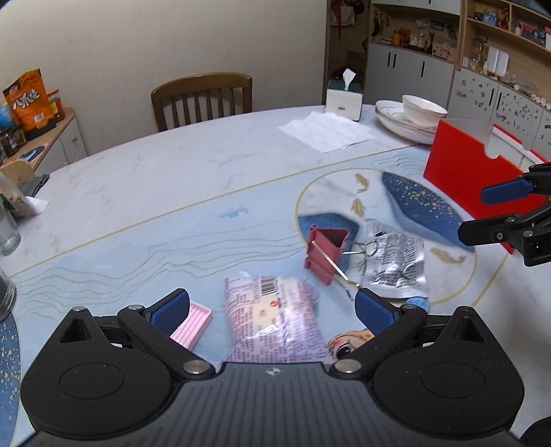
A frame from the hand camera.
What distance separates the dark red binder clip @ [325, 253] from the camera (mm)? Answer: 211 millimetres
need distance the point at [201, 296] to the crumpled silver wrapper @ [396, 263]
In mm, please. Answer: 184 millimetres
Compared with the purple-white snack packet @ [274, 322], is the tissue box @ [344, 100] closer to the camera? Return a boolean. Answer: false
Could you figure out which of the wooden chair @ [202, 84] and the point at [420, 53] is farther away? Answer: the point at [420, 53]
Depth estimate for the pink eraser-like block @ [193, 323], please. In mm, please. Answer: 195 millimetres
Kindly provide the distance between the wooden chair @ [202, 84] and the purple-white snack packet @ [274, 322]. In mm, please. Answer: 1120 millimetres
